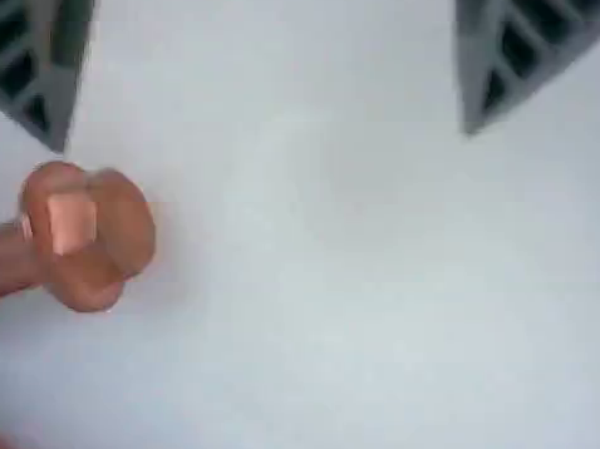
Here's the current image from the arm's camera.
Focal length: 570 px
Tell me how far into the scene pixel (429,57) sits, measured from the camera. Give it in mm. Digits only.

184

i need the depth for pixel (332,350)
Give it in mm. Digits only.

156

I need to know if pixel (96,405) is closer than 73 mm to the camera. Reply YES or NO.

NO

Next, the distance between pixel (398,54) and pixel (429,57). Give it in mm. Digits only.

10

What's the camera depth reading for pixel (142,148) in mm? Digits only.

161

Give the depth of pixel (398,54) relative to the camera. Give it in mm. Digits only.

183

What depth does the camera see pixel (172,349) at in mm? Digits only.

145

